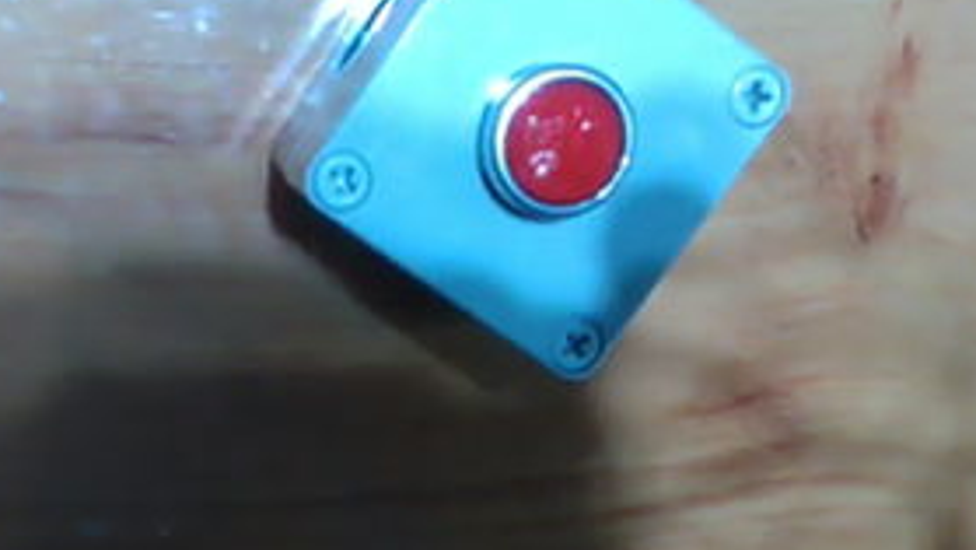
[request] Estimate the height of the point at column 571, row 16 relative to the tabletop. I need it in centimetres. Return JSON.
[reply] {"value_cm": 8.4}
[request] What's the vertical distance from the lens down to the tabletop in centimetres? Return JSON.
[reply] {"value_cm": 40.1}
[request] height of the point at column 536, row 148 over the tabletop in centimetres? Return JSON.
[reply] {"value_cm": 9.6}
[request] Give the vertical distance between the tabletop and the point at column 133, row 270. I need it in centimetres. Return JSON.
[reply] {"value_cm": 0.0}
